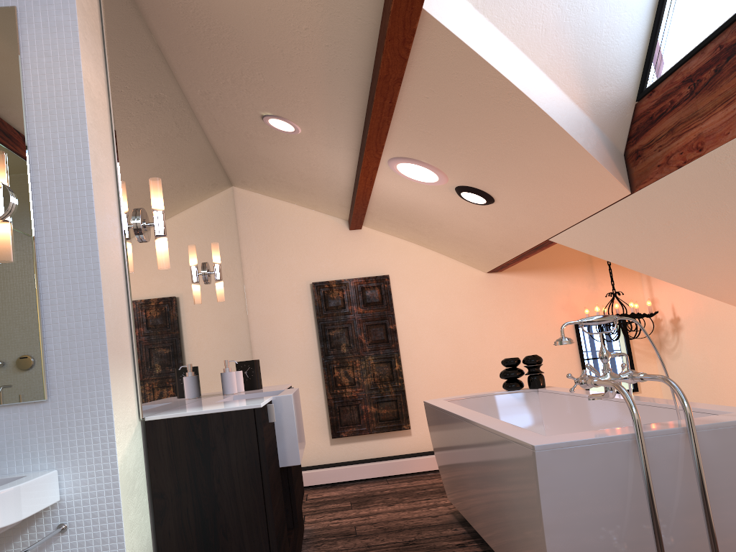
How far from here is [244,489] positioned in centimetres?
201

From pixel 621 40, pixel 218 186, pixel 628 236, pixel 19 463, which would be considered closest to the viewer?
pixel 19 463

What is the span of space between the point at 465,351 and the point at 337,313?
1.12 metres

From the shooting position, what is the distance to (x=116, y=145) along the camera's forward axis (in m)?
2.09

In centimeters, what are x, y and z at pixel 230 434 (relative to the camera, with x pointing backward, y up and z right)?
(-202, -42, -44)

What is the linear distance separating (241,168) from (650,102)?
299 centimetres

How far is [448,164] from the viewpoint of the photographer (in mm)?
3375

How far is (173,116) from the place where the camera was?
314 centimetres

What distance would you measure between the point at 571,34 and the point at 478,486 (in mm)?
1876

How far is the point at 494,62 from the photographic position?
232 centimetres

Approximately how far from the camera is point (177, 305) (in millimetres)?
2678

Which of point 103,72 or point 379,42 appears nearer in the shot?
point 103,72

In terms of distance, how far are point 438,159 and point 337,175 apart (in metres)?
1.04

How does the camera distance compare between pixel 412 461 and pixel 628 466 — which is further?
pixel 412 461

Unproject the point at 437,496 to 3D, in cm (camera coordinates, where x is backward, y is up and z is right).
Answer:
(-422, -129, 46)

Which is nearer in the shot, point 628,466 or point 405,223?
point 628,466

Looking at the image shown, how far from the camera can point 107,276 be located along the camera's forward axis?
1859 mm

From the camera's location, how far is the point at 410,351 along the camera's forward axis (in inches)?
209

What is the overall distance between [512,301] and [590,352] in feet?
2.60

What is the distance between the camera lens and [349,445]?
522 cm

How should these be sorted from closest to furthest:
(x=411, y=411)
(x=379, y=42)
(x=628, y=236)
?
(x=379, y=42)
(x=628, y=236)
(x=411, y=411)

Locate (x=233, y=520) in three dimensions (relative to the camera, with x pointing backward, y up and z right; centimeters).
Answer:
(-201, -69, -42)

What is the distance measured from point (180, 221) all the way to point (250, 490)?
57.1 inches
